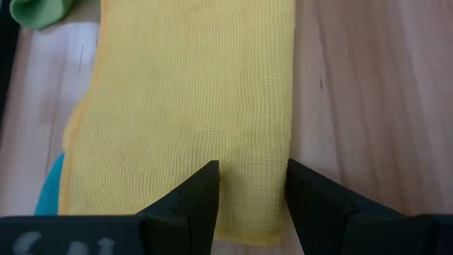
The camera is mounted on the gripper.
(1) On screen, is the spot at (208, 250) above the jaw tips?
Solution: no
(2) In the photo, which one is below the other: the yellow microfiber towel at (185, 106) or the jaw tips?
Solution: the jaw tips
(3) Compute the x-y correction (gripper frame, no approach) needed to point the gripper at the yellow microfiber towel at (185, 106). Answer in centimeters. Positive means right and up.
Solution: (-3.5, 2.3)
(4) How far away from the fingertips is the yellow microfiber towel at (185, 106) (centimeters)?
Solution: 5.3
